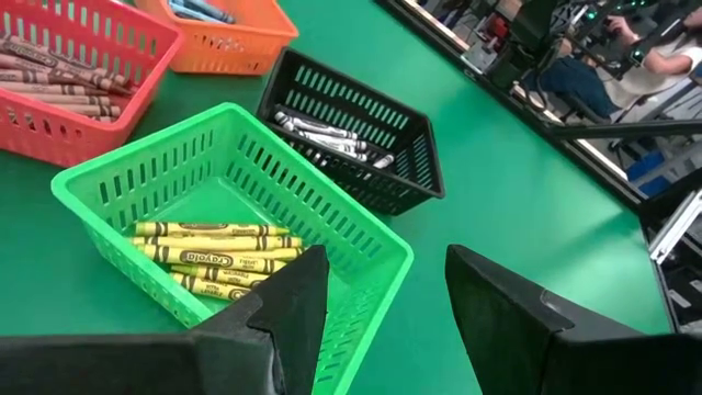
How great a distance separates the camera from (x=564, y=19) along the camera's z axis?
21.72 inches

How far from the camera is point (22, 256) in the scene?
17.2cm

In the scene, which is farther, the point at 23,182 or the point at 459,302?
the point at 23,182

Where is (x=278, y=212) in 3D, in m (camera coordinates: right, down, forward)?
(-0.054, 0.008, 0.251)

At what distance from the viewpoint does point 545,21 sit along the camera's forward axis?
552 mm

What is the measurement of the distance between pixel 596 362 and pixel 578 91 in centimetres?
262.1

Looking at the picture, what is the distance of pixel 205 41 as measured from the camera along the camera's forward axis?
0.282 metres

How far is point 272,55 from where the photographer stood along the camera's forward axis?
330mm

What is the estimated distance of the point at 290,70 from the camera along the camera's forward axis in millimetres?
316

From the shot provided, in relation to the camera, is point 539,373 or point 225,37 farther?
point 225,37

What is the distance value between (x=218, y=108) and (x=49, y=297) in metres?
0.130

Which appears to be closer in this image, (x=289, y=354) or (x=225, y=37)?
(x=289, y=354)

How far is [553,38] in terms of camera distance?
0.569m

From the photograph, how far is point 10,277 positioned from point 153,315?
6.4cm

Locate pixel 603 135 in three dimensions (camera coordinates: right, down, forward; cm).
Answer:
(44.4, -11.5, 62.5)

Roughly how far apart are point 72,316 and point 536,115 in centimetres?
71.5

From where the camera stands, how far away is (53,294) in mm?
169
